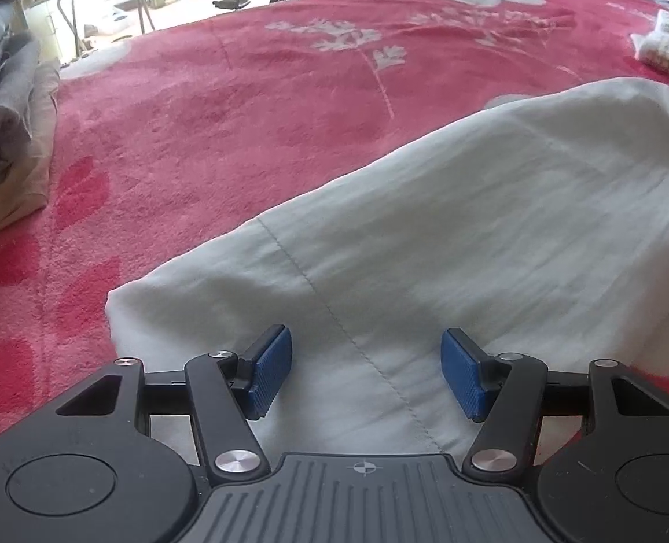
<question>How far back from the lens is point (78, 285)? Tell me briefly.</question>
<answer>About 21.2 cm from the camera.</answer>
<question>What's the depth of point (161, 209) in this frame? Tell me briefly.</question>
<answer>Close to 24.9 cm.</answer>
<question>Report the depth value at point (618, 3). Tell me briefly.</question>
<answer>About 55.3 cm.</answer>
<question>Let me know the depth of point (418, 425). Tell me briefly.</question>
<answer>Roughly 13.3 cm.</answer>
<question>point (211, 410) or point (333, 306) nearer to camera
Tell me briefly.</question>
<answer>The closer one is point (211, 410).</answer>
